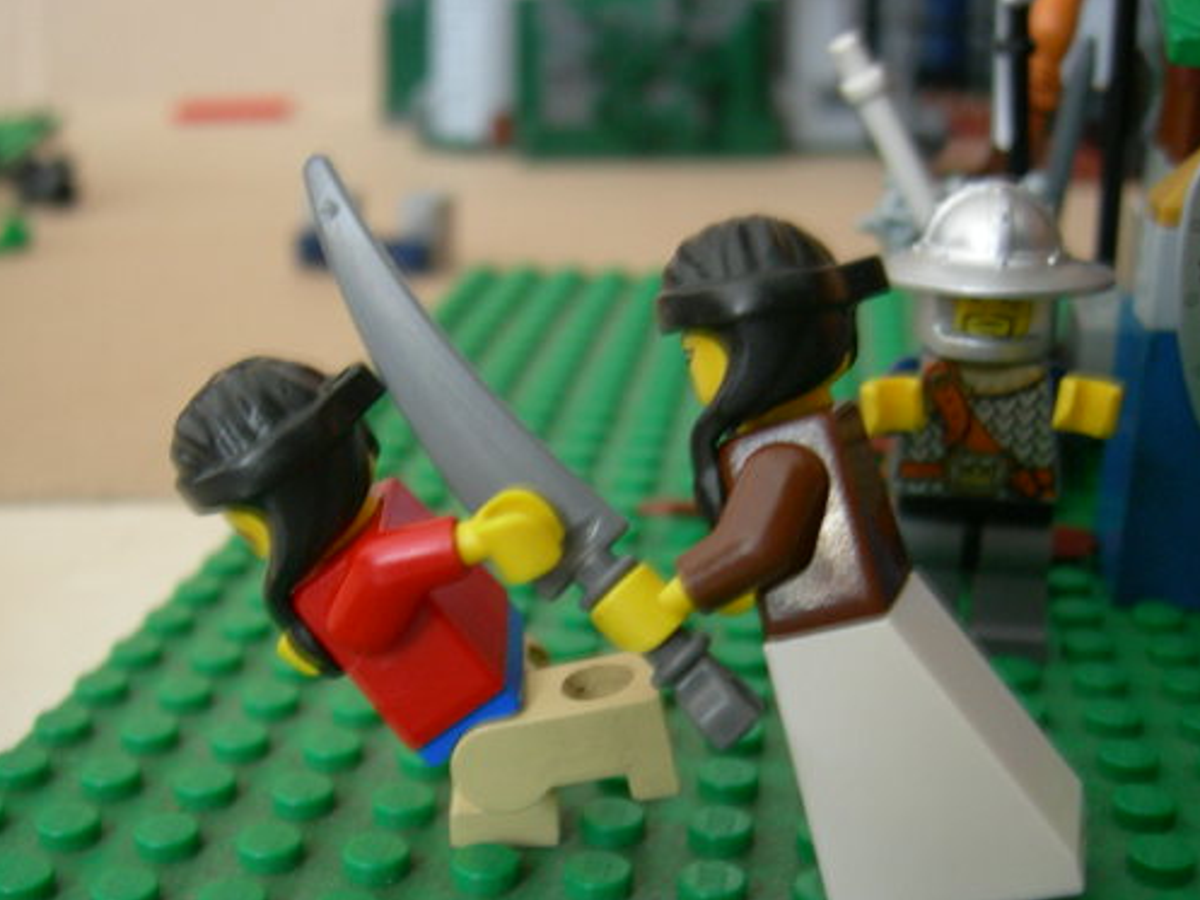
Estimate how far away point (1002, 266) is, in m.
0.134
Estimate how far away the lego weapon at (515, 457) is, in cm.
10.3
